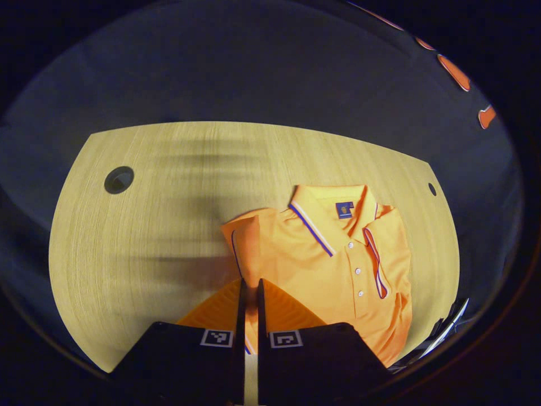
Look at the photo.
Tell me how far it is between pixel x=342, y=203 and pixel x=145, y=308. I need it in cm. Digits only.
35.0
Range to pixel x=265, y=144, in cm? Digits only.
32.1
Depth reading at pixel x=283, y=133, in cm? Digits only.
34.7
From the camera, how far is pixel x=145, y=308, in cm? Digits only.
14.6
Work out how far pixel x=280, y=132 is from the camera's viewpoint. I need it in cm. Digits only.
34.8
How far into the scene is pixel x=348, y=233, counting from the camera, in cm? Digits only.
27.5
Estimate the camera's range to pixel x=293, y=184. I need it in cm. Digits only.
29.1
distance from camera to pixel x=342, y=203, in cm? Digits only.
29.9
